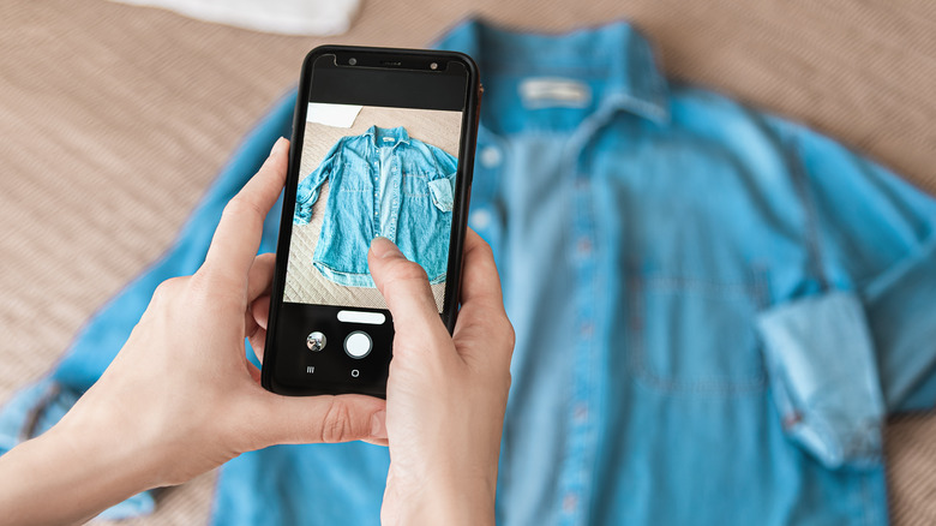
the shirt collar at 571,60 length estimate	0.172 m.
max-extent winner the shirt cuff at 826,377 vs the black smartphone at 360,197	The black smartphone.
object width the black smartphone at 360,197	0.085 m.
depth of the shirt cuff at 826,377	0.526 m.
